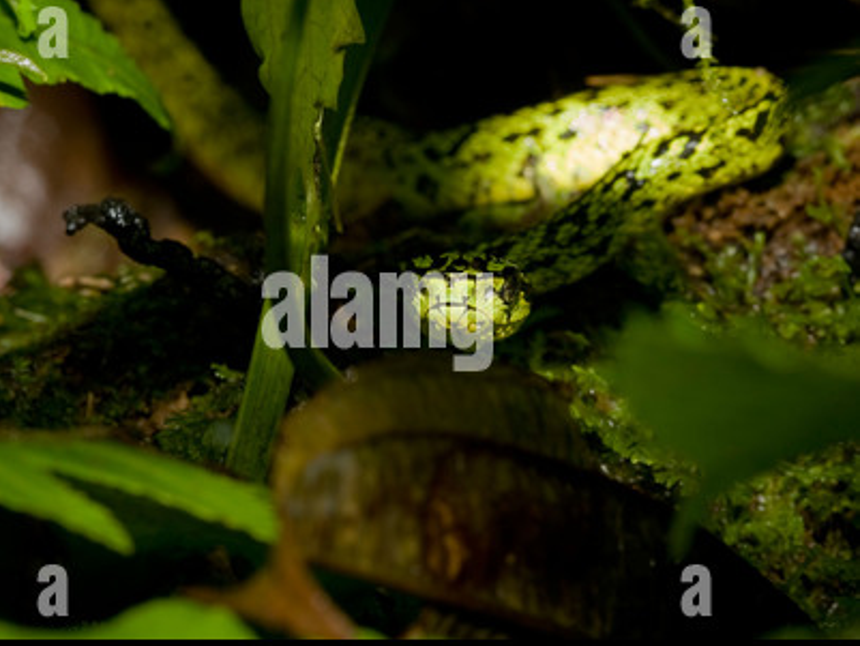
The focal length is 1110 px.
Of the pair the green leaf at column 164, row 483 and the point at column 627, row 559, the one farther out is the point at column 627, row 559.
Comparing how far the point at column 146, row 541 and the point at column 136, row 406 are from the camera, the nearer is the point at column 146, row 541.
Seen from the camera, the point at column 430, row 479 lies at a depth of 19.3 cm.
